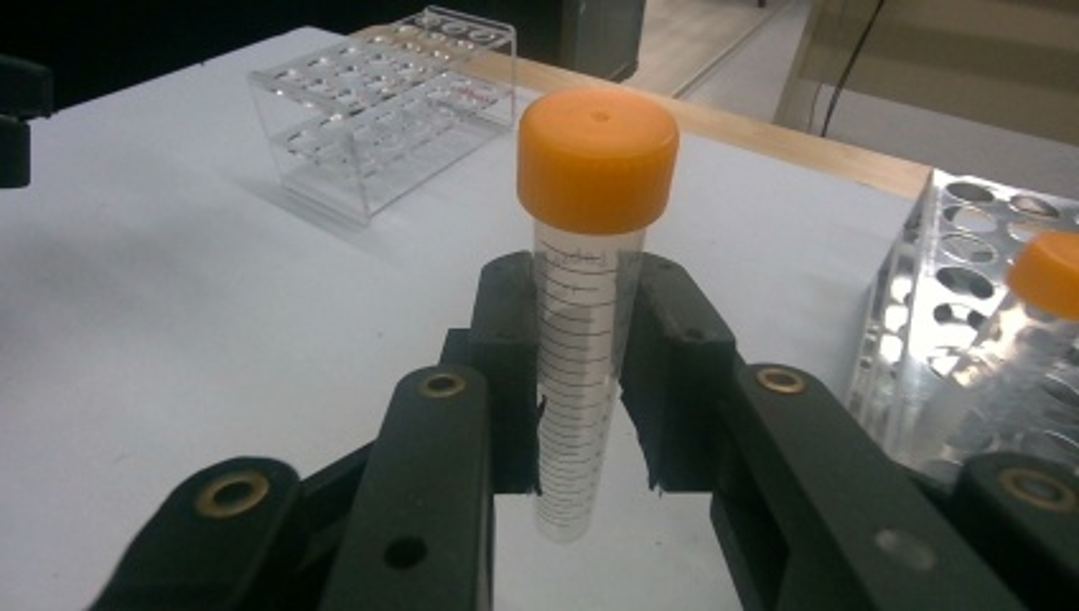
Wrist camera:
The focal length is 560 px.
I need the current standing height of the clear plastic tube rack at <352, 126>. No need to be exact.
Its top is 3 in up.
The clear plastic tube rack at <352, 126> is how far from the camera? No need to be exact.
Roughly 11 in.
